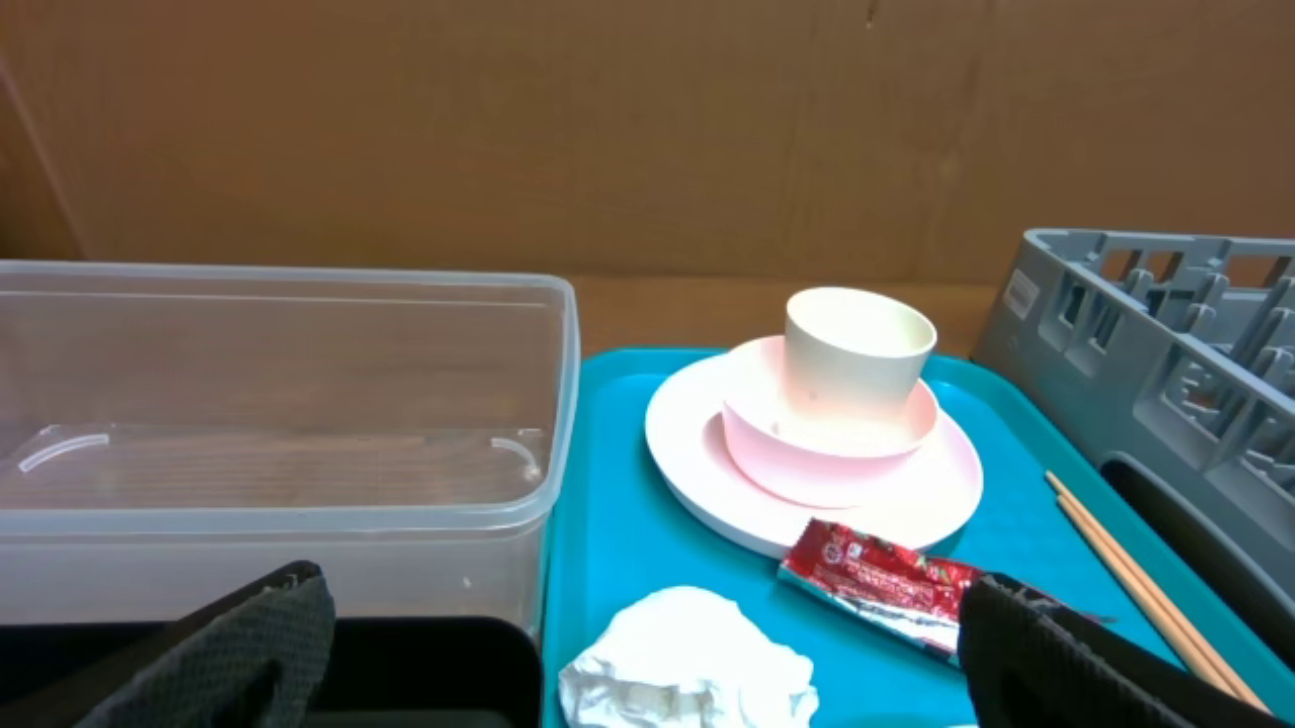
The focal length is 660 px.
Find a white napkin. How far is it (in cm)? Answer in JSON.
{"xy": [680, 666], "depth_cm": 21.6}
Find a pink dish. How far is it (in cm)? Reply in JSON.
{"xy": [820, 474], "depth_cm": 32.5}
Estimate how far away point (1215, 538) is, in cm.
30.8
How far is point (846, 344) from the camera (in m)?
0.342
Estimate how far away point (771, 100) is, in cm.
54.8
